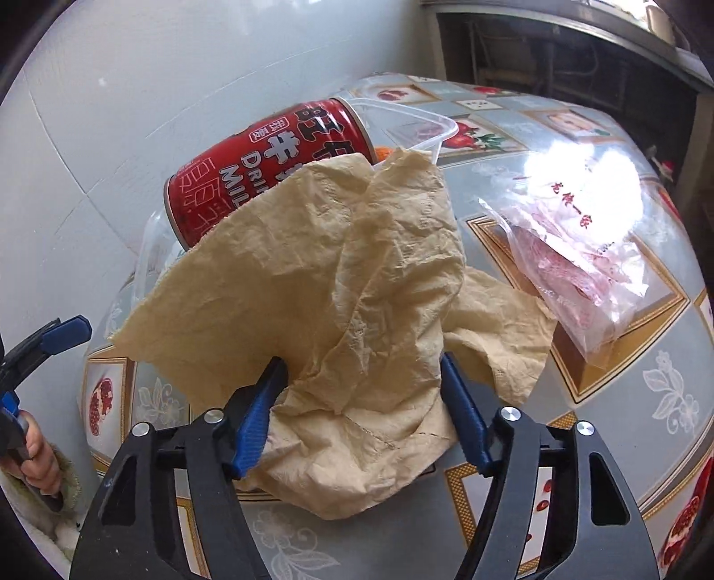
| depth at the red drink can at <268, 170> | 9.5 cm |
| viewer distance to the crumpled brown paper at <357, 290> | 8.5 cm |
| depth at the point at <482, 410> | 7.3 cm |
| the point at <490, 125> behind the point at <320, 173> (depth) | 16.5 cm |
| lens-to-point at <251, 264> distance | 7.8 cm |
